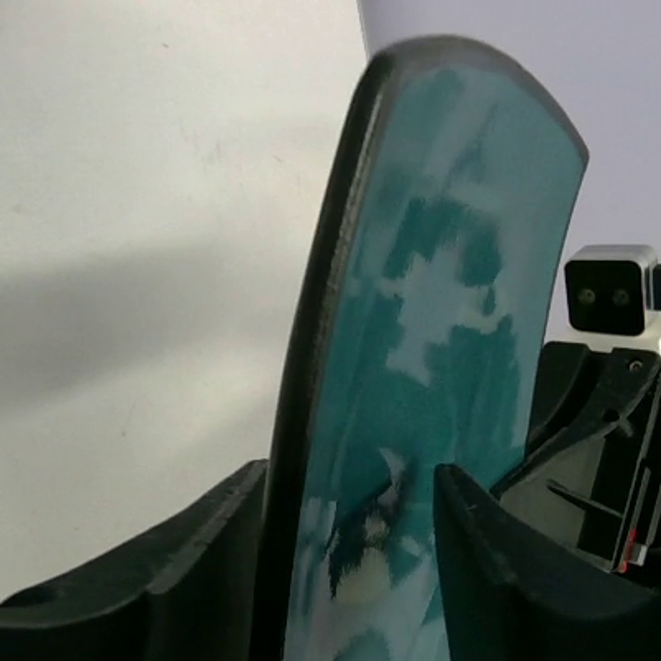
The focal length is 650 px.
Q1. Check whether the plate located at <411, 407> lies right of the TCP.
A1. yes

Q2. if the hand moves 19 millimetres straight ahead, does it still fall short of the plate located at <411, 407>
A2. no

